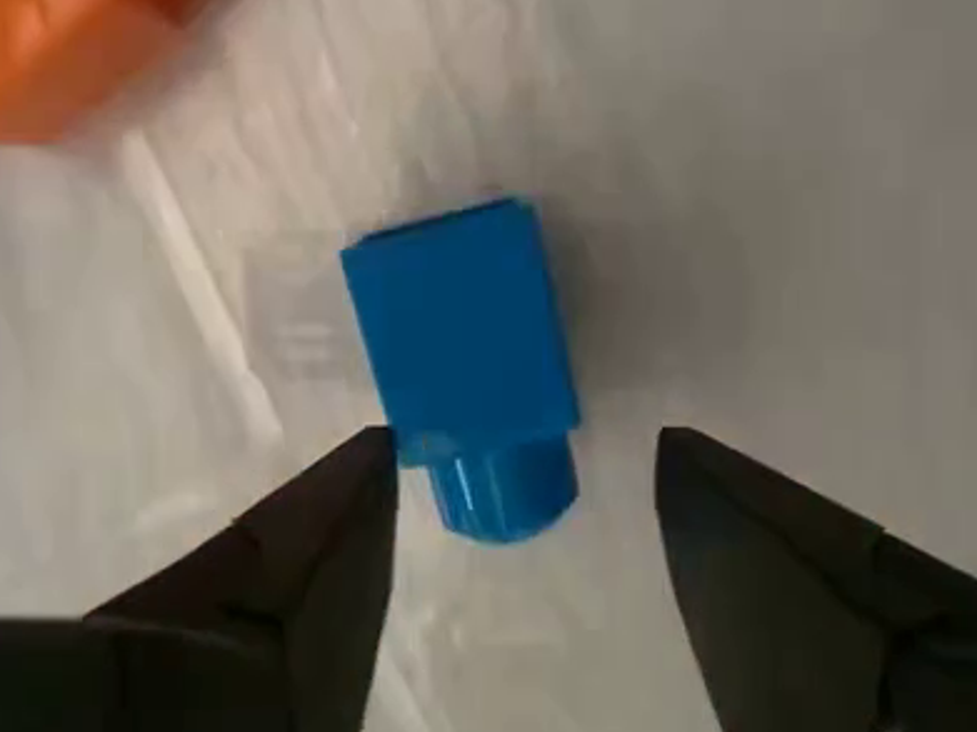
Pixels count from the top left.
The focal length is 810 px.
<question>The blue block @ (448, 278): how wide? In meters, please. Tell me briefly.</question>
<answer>The estimated width of the blue block @ (448, 278) is 0.032 metres.</answer>
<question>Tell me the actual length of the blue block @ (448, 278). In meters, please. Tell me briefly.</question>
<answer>The overall length of the blue block @ (448, 278) works out to 0.058 metres.</answer>
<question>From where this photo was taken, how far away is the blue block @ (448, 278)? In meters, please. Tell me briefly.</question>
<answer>The camera sees the blue block @ (448, 278) at a depth of 0.132 metres.</answer>
